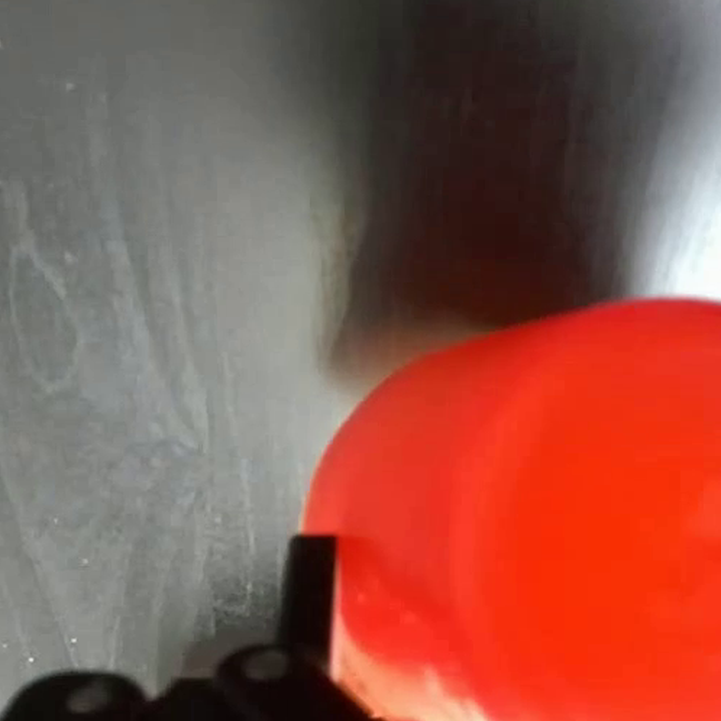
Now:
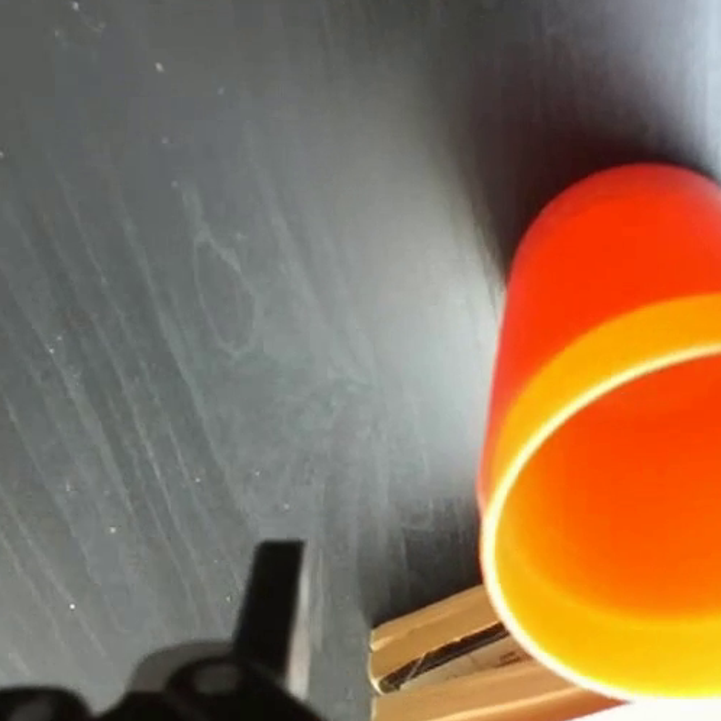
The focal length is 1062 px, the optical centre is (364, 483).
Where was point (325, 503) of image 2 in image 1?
[130, 566]
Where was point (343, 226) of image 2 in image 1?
[196, 272]
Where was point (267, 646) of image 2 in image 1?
on the gripper
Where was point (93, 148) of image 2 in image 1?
out of view
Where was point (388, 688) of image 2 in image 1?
out of view
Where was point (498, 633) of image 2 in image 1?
out of view
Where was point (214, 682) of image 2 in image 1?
on the gripper
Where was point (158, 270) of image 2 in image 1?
out of view
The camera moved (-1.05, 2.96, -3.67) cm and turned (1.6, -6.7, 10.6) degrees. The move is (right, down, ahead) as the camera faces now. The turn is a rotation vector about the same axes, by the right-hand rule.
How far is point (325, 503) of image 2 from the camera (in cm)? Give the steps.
In image 1: (130, 566)
Lens distortion: small
With the camera's turn undone = (130, 566) rotated by (-1.6, 6.7, -10.6) degrees = (278, 624)
Disparity in y = 624 - 503 = 121 px
Pixels from centre = 624 - 483 = 141 px
Depth = (focal length × move down - pixels from centre × move ahead) / disparity = (1062 × 2.96 - 141 × (-3.67)) / 121 = (3143.52 - (-517.47)) / 121 = 3660.99 / 121 = 30.3 cm
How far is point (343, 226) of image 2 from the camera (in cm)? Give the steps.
In image 1: (196, 272)
Lens distortion: small
With the camera's turn undone = (196, 272) rotated by (-1.6, 6.7, -10.6) degrees = (289, 328)
Disparity in y = 328 - 226 = 102 px
Pixels from centre = 328 - 483 = -155 px
Depth = (focal length × move down - pixels from centre × move ahead) / disparity = (1062 × 2.96 - (-155) × (-3.67)) / 102 = (3143.52 - 568.85) / 102 = 2574.67 / 102 = 25.2 cm
